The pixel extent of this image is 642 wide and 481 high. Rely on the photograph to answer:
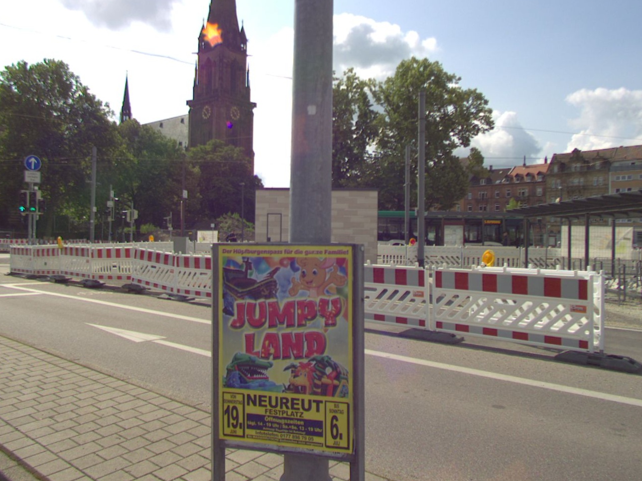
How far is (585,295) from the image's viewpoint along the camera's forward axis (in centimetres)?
663

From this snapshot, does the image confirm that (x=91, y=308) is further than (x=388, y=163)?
No

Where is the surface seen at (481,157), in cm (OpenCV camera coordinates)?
(1754, -898, 5657)

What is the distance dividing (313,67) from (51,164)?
62161mm

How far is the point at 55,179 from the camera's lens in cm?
5014

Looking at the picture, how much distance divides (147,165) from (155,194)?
3.94 metres

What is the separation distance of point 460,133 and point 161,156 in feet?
127

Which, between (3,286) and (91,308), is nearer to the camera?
(91,308)

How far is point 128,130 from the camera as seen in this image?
62.7m

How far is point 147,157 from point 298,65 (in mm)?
64381

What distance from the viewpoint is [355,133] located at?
196ft

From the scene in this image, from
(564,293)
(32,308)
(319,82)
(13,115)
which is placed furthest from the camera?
(13,115)

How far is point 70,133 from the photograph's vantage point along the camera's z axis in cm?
5790

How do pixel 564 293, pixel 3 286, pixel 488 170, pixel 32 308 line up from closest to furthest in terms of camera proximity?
pixel 564 293 < pixel 32 308 < pixel 3 286 < pixel 488 170

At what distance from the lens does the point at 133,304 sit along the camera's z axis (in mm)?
10637

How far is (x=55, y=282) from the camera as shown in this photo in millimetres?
15295

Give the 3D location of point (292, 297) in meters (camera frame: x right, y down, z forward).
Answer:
(-0.69, 1.31, 11.81)

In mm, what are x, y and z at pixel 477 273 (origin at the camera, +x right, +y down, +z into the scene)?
(6211, 1277, 20774)

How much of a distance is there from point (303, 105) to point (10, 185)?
5818cm

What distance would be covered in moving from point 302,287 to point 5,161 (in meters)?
49.9

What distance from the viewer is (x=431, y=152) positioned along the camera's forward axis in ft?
167

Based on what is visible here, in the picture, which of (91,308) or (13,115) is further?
(13,115)

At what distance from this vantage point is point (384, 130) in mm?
59579
